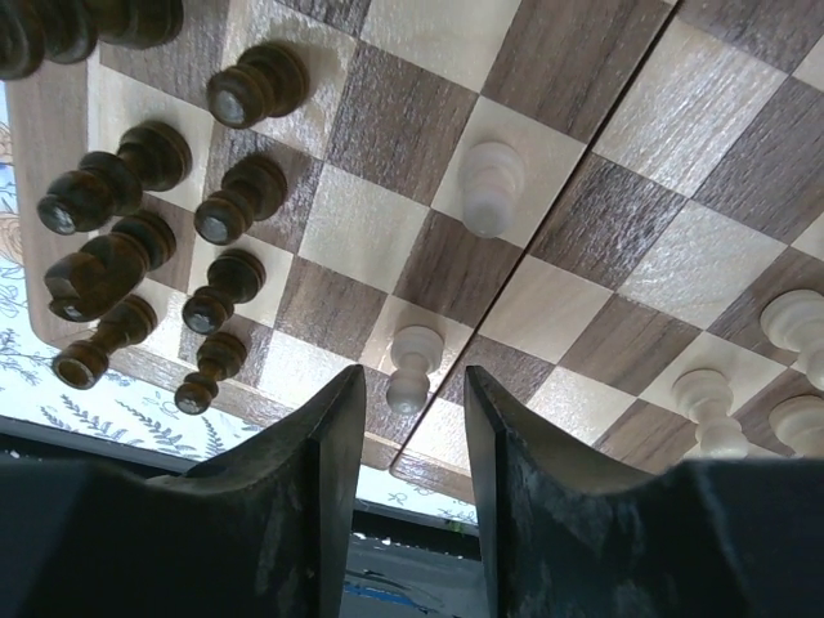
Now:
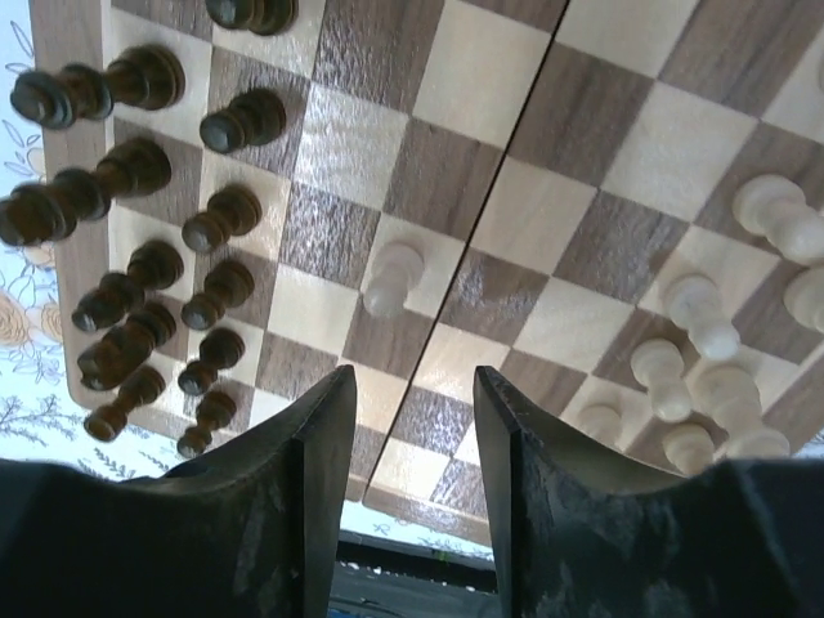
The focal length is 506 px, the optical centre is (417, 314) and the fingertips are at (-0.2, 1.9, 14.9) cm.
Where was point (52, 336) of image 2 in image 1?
[8, 256]
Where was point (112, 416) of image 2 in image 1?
[90, 356]
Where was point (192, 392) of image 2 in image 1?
[199, 329]
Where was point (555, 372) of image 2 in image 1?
[662, 326]
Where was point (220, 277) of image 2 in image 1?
[246, 175]
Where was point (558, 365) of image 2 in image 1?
[668, 317]
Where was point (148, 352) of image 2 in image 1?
[141, 275]
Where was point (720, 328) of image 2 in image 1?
out of view
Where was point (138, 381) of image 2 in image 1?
[123, 315]
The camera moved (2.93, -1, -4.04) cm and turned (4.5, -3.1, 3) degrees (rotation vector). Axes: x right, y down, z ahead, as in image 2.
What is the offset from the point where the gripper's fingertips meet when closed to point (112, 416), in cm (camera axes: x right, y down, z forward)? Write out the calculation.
In image 1: (90, 356)
Lens distortion: small
Without the rotation = (90, 356) rotated by (-4.5, 3.1, -3) degrees = (128, 410)
Shift in x = 128 − 112 = 16 px
Pixels from centre = 128 − 417 = -289 px
Depth = (focal length × move right − pixels from centre × move ahead) ÷ shift = (506 × 2.93 − (-289) × (-4.04)) ÷ 16 = (1482.58 − 1167.56) ÷ 16 = 315.02 ÷ 16 = 19.7 cm
Right of the camera = (x − centre x) × depth ÷ focal length = (112 − 417) × 19.7 ÷ 506 = -11.9 cm
Down from the camera = (y − centre y) × depth ÷ focal length = (416 − 314) × 19.7 ÷ 506 = 4.0 cm
Offset = (right, down, depth) − fingertips = (-11.9, 4.0, 19.7) − (-0.2, 1.9, 14.9) = (-11.7, 2.1, 4.8) cm
Would closing now pinch that exact spot? no
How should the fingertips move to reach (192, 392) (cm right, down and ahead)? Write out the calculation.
In image 1: (199, 329)
Lens distortion: small
Without the rotation = (199, 329) rotated by (-4.5, 3.1, -3) degrees = (232, 379)
Shift in x = 232 − 192 = 40 px
Pixels from centre = 232 − 417 = -185 px
Depth = (focal length × move right − pixels from centre × move ahead) ÷ shift = (506 × 2.93 − (-185) × (-4.04)) ÷ 40 = (1482.58 − 747.4) ÷ 40 = 735.18 ÷ 40 = 18.4 cm
Right of the camera = (x − centre x) × depth ÷ focal length = (192 − 417) × 18.4 ÷ 506 = -8.2 cm
Down from the camera = (y − centre y) × depth ÷ focal length = (392 − 314) × 18.4 ÷ 506 = 2.8 cm
Offset = (right, down, depth) − fingertips = (-8.2, 2.8, 18.4) − (-0.2, 1.9, 14.9) = (-8.0, 0.9, 3.5) cm
Would closing now pinch that exact spot? no
